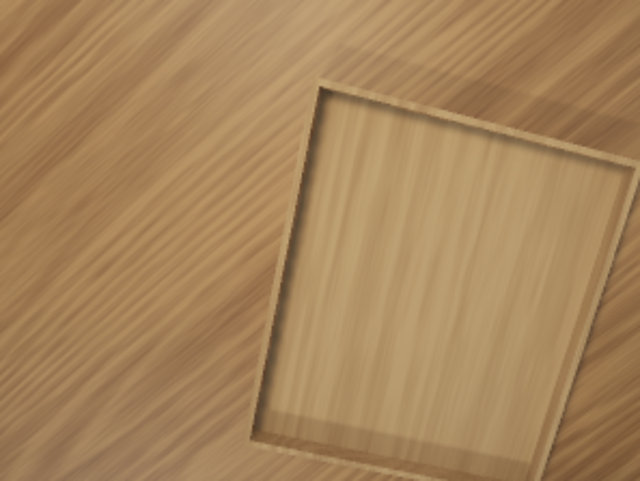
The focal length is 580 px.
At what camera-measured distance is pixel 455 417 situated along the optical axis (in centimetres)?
32.5

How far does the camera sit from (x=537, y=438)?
321mm

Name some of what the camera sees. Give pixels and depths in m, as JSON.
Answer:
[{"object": "tray", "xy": [432, 292], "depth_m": 0.316}]

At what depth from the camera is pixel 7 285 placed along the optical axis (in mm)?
349

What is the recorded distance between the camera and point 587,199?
29.8 centimetres

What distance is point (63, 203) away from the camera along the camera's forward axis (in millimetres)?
338

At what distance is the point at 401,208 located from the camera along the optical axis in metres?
0.312
